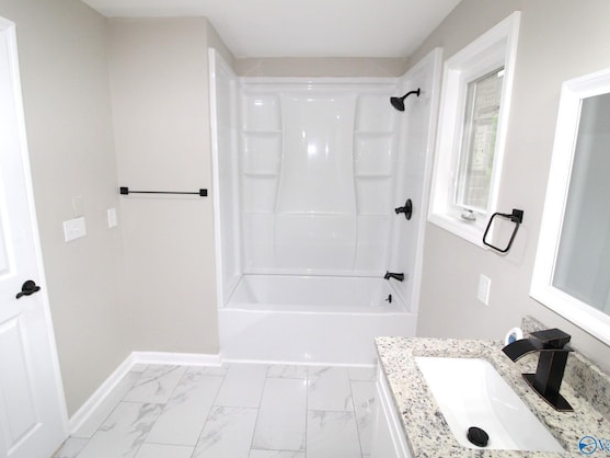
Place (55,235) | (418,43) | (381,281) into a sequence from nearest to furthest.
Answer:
1. (55,235)
2. (418,43)
3. (381,281)

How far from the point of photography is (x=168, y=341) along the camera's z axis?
7.75ft

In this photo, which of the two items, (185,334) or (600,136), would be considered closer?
(600,136)

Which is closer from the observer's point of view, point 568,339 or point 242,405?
point 568,339

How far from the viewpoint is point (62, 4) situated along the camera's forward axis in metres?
1.59

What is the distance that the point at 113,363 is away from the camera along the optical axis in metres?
2.14

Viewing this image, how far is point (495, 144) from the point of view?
4.73ft

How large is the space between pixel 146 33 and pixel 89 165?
0.91 m

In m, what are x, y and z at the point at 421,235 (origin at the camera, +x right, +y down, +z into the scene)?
(0.82, 0.04, 2.24)

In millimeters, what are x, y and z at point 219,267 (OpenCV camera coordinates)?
(-630, 285, 2284)

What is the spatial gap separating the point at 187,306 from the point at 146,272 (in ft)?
1.27

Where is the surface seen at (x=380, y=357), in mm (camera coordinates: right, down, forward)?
(260, 444, 1086)

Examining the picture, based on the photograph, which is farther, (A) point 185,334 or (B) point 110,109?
(A) point 185,334

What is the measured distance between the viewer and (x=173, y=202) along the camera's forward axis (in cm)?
214

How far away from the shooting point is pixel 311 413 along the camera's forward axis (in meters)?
1.96

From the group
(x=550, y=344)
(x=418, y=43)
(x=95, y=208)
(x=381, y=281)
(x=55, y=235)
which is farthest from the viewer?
(x=381, y=281)

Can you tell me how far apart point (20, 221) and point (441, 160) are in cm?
229

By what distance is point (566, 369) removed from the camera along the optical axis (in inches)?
38.2

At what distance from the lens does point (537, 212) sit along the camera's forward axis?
1144 mm

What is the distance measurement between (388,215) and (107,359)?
8.34 ft

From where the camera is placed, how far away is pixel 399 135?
2.83 meters

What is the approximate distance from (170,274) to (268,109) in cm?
169

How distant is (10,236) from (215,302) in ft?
4.12
